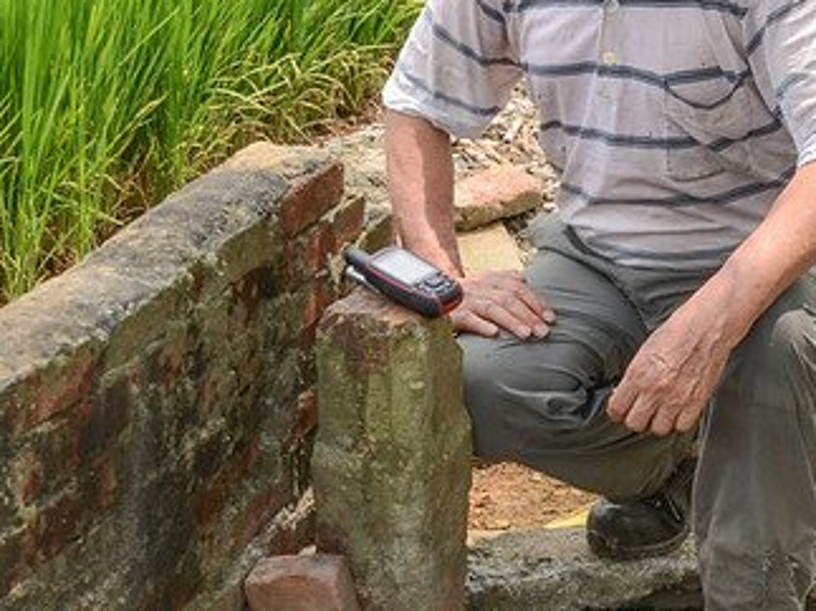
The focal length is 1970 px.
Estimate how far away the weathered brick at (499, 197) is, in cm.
365.0
